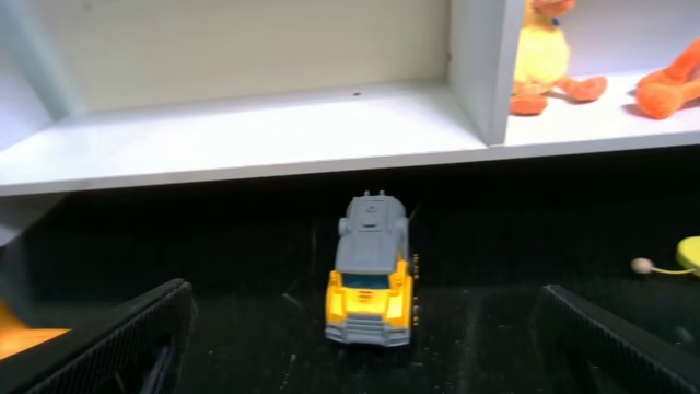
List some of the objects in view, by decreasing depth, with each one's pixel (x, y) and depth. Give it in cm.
white shelf: [405, 124], 34.9 cm
yellow plush duck: [544, 51], 32.1 cm
white shelf: [616, 115], 30.0 cm
yellow toy with string: [688, 251], 29.1 cm
orange plush toy: [661, 93], 27.5 cm
yellow gray toy truck: [370, 289], 23.9 cm

